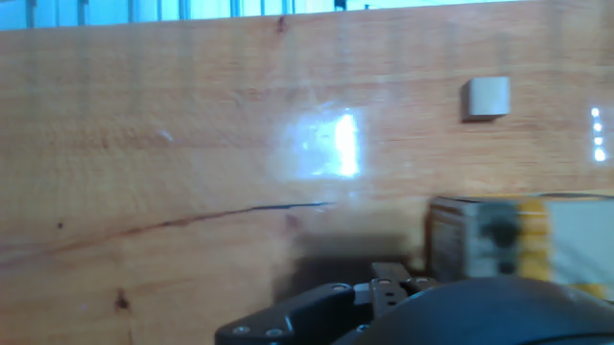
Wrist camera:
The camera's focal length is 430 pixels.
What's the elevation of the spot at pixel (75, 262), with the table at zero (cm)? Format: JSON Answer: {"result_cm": 0.0}
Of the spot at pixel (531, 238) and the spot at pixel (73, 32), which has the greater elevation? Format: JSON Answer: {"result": "spot at pixel (531, 238)"}
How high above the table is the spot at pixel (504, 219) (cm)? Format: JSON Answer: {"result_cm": 11.6}
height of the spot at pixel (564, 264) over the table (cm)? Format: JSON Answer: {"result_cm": 11.5}
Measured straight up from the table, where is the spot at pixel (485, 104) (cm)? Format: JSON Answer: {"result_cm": 3.0}
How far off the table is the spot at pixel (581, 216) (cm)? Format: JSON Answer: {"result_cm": 11.4}
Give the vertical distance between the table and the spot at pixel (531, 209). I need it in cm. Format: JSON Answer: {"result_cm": 11.6}
